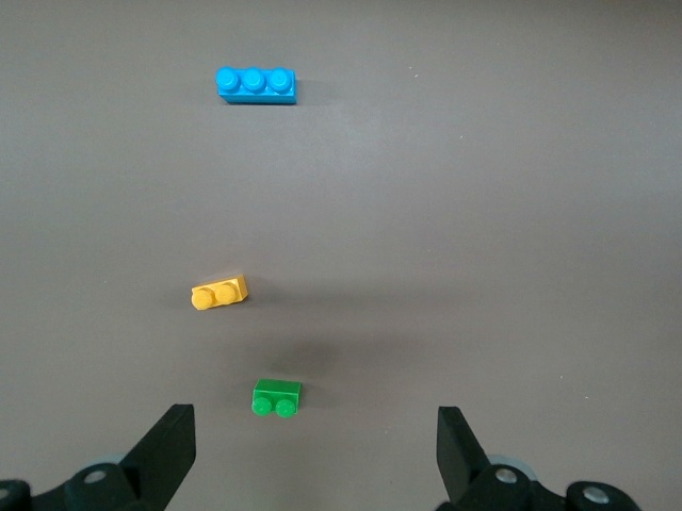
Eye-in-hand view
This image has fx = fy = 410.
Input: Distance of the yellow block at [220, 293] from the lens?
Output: approximately 21 inches
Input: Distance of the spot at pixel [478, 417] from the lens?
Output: approximately 24 inches
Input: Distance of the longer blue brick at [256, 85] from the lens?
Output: approximately 20 inches
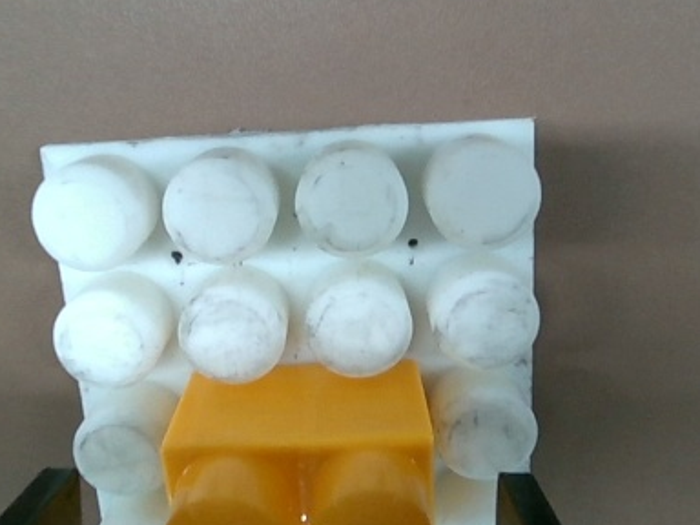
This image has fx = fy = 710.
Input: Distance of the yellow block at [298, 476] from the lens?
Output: approximately 6 inches
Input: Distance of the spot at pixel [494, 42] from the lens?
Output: approximately 7 inches
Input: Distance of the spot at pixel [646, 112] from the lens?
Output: approximately 7 inches
